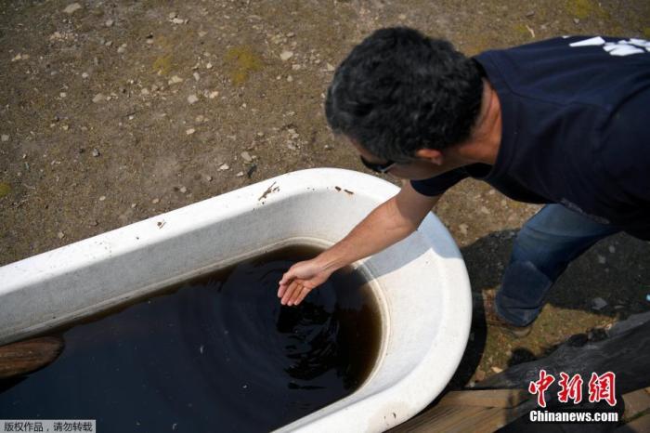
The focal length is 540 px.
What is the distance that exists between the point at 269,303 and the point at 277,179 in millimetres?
470

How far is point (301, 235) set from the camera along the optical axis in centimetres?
210

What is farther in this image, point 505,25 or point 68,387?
point 505,25

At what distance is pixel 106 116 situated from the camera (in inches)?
101

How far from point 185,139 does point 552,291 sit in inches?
68.0

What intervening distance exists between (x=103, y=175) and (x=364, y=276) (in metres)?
1.24

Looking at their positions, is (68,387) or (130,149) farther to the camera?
(130,149)

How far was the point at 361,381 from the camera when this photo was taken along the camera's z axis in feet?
5.96

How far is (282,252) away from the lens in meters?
2.10

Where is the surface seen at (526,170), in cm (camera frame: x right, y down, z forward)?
(42, -10, 114)

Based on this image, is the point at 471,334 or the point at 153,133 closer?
the point at 471,334

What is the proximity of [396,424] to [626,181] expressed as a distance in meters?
0.84

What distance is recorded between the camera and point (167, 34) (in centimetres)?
283

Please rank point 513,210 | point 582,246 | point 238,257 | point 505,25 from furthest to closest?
point 505,25
point 513,210
point 238,257
point 582,246

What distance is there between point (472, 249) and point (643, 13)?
1905mm

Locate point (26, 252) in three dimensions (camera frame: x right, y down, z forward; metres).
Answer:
(-1.20, 0.14, 2.19)

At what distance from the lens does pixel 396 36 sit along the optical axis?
1037 mm

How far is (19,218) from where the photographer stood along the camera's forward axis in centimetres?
227

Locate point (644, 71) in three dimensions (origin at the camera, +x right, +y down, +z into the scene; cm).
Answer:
(62, -28, 106)

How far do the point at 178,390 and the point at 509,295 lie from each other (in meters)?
1.18

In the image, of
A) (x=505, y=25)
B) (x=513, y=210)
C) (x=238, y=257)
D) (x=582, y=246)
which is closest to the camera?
(x=582, y=246)

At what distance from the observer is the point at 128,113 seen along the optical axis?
2.57 m

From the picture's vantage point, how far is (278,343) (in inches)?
76.0
